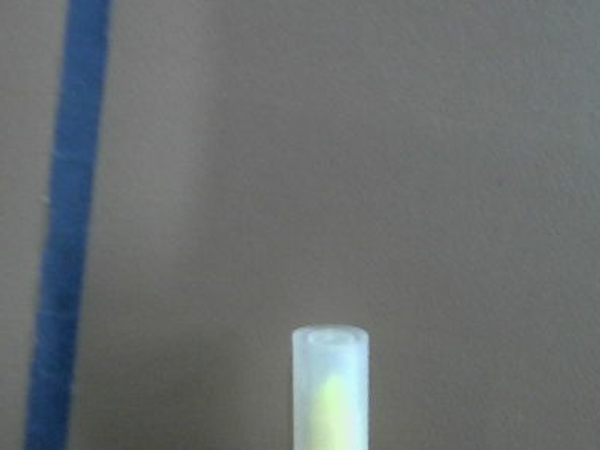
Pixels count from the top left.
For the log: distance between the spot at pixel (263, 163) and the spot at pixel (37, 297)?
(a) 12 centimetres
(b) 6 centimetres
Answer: b
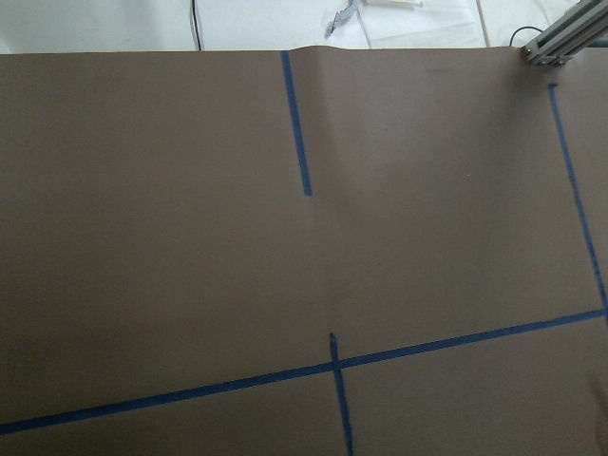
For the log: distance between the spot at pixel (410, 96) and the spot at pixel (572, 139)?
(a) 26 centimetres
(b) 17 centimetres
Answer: a
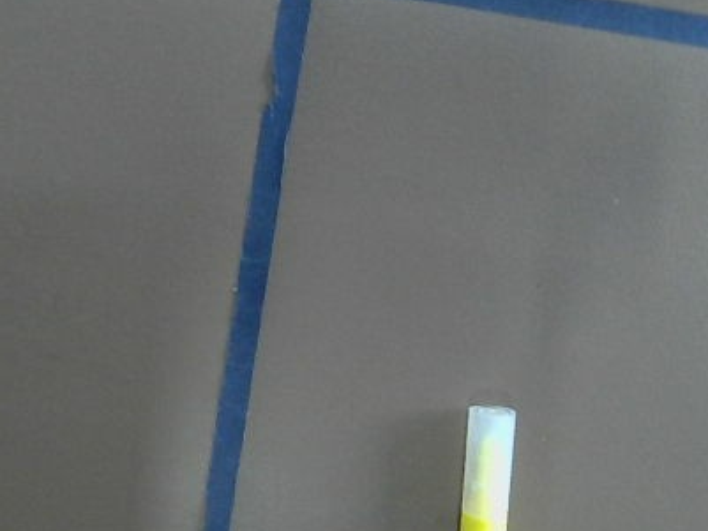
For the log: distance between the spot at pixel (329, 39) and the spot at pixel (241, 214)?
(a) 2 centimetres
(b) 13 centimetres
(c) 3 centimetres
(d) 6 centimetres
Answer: d
